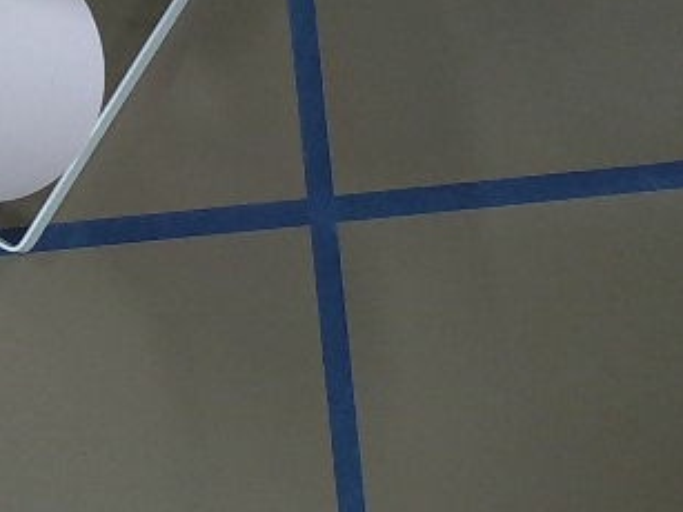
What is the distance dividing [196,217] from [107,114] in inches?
1.97

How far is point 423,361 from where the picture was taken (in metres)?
0.380

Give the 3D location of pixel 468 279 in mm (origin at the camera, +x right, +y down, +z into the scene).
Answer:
(46, 8, 382)

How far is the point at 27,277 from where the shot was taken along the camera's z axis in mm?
375

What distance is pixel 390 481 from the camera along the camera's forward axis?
378 millimetres

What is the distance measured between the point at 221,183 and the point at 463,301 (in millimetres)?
98

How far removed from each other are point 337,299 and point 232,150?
0.067 meters

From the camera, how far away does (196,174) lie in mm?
379

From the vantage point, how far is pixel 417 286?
381mm

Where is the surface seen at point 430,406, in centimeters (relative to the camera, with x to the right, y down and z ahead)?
(3.2, 5.4, 38.0)

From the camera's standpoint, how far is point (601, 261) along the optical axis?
38.5cm

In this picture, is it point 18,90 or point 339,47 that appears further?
point 339,47

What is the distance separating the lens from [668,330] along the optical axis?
0.385m

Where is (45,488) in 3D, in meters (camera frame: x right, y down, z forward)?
(-0.108, 0.085, 0.372)

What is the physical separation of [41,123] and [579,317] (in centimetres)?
21.1

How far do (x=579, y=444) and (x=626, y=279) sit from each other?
0.202ft

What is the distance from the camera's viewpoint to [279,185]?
1.247ft

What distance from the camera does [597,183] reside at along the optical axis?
0.386m

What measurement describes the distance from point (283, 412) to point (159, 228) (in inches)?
3.22
